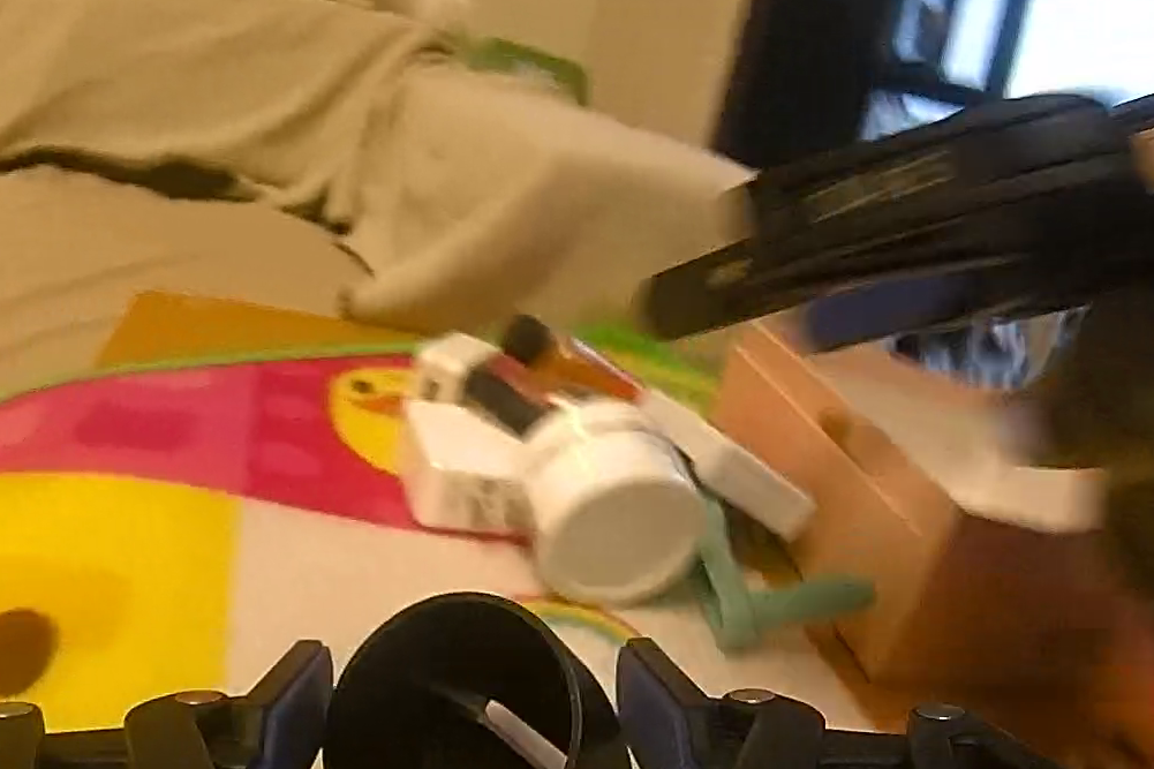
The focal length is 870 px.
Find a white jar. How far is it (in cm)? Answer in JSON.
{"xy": [617, 506], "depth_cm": 25.4}
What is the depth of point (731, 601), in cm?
26.6
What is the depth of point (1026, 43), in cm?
216.4
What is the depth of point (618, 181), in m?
0.487
